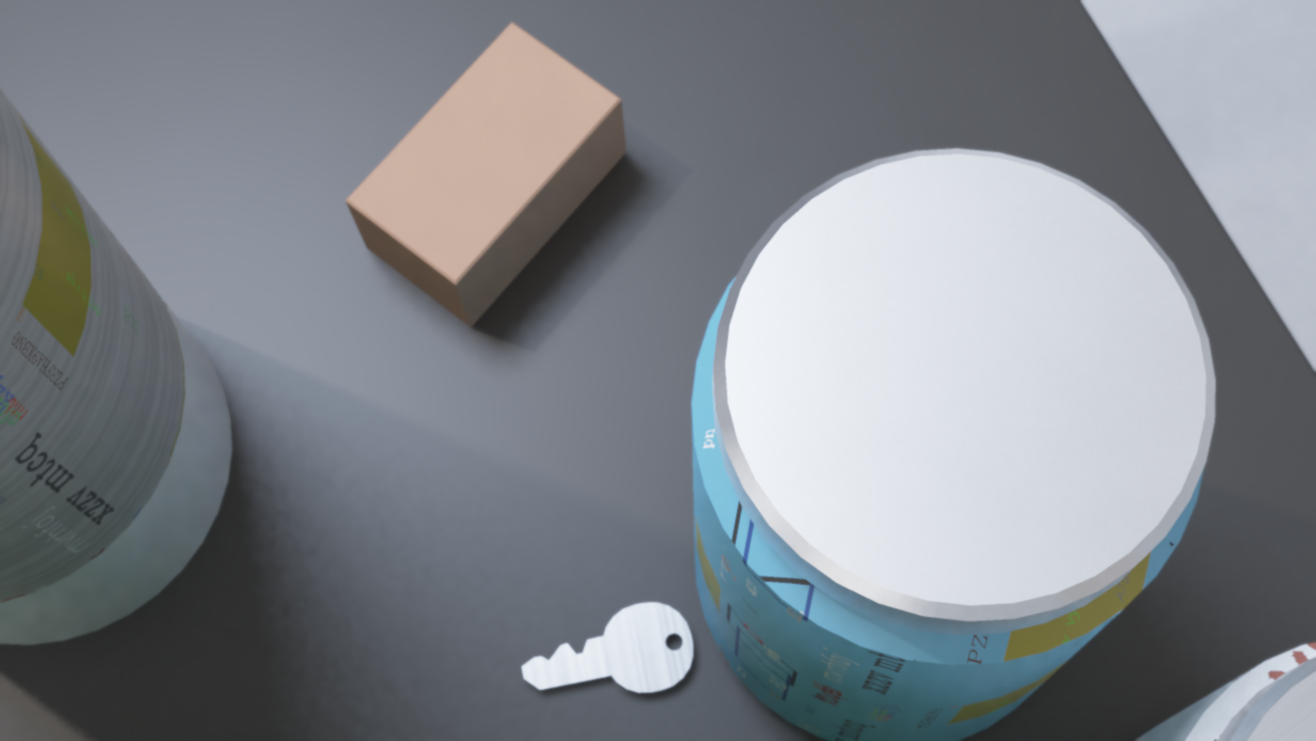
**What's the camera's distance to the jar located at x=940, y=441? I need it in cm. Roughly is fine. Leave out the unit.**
27

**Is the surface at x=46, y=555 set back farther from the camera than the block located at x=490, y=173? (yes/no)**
no

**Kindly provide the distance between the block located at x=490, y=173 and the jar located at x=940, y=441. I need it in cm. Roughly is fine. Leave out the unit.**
17

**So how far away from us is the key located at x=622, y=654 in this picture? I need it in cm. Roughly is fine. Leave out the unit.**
39

